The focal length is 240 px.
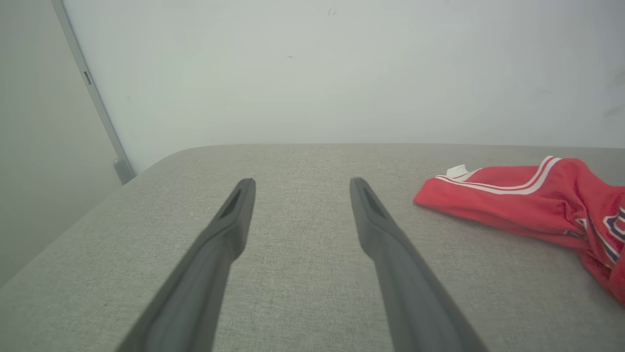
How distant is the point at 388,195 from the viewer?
0.321 m

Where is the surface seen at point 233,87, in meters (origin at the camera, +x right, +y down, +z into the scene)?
(-0.214, -0.227, 0.669)

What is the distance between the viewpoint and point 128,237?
0.957ft

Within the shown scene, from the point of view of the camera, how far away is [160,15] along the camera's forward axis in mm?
594

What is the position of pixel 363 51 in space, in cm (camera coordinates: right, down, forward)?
(13.1, -29.0, 58.8)

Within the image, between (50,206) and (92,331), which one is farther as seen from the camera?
(50,206)

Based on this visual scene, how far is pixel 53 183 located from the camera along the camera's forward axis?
59.7cm

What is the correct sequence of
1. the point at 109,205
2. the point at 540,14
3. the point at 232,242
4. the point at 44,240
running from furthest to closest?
the point at 44,240
the point at 540,14
the point at 109,205
the point at 232,242

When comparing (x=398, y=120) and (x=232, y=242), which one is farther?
(x=398, y=120)

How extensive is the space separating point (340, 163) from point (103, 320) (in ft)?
1.144

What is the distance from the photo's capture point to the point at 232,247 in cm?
8.0

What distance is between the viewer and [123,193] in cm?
39.6

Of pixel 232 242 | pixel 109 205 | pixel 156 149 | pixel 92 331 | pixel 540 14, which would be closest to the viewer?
pixel 232 242

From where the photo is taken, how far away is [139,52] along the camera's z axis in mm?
645

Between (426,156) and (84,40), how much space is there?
936 millimetres

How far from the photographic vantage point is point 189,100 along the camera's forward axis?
2.312 ft

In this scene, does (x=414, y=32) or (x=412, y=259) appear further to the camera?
(x=414, y=32)

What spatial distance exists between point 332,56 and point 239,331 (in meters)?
0.593

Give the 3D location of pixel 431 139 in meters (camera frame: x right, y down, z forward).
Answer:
(0.346, -0.084, 0.676)

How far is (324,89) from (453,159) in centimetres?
37.2

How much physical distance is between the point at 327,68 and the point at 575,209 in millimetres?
542

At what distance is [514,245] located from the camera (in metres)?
0.238

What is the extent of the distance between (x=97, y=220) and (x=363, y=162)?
16.29 inches
